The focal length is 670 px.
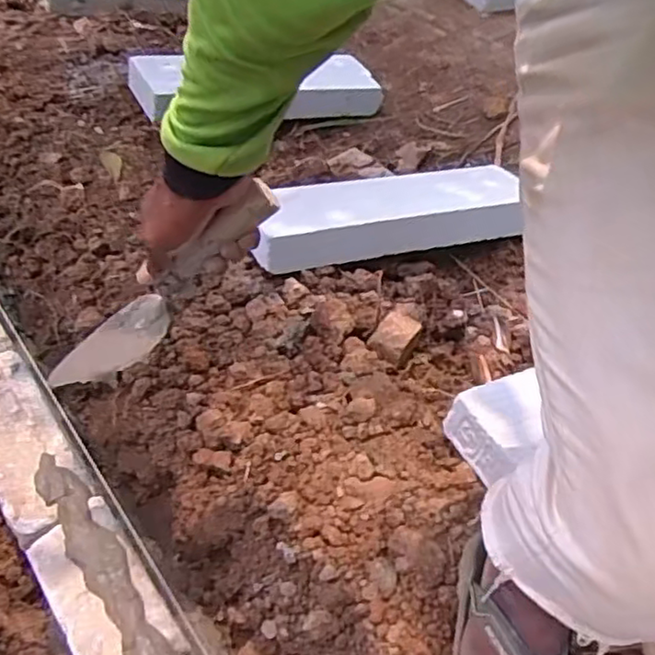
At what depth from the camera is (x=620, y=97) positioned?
33.1 cm

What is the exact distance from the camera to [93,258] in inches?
44.59

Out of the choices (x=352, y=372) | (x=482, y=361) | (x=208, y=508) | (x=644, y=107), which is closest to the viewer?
(x=644, y=107)

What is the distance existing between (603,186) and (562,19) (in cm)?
9.7

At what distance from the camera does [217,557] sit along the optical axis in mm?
870

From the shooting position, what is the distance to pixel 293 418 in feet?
3.008

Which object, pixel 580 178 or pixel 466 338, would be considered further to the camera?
pixel 466 338

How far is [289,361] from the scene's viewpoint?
105.7cm

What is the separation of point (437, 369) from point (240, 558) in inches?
18.09

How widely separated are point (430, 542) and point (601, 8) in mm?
620

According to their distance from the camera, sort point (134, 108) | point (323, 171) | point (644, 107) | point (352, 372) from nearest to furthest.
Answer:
point (644, 107) < point (352, 372) < point (323, 171) < point (134, 108)

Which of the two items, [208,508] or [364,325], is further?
[364,325]

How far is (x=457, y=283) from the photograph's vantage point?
131.4cm

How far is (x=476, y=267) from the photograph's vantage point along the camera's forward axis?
1.338 metres

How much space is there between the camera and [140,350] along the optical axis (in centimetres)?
63.0

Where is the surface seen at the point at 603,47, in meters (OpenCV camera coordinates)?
(0.139, -0.141, 0.337)

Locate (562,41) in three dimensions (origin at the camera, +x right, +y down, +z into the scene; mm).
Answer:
(127, -154, 359)

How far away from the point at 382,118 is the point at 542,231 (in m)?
1.447

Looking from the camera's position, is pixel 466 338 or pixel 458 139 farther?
pixel 458 139

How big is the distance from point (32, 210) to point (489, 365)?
90.5 cm

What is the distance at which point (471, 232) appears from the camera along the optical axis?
1.278 metres

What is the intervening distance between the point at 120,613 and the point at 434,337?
682 millimetres

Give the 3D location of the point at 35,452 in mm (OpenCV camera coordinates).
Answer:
(-371, 158, 847)
